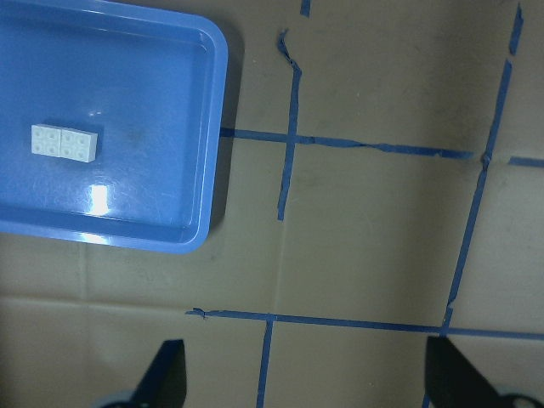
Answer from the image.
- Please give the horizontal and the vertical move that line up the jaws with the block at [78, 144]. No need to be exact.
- 23 cm to the left; 10 cm up
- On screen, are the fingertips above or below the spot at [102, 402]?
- above
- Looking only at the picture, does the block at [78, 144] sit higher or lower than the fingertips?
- higher
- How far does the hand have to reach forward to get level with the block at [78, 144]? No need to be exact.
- roughly 29 cm
